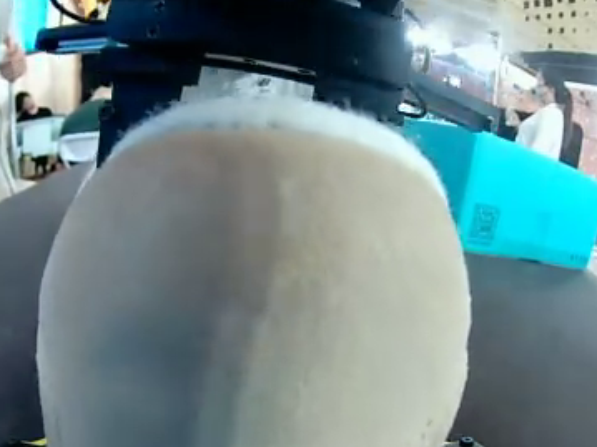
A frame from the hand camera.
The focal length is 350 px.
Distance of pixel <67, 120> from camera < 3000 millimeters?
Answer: Yes
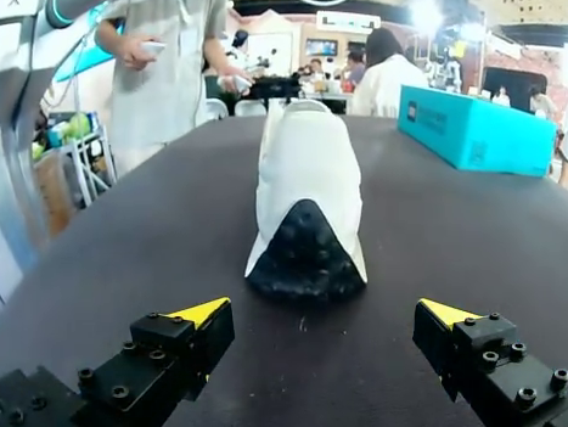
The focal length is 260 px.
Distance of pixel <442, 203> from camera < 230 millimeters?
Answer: No
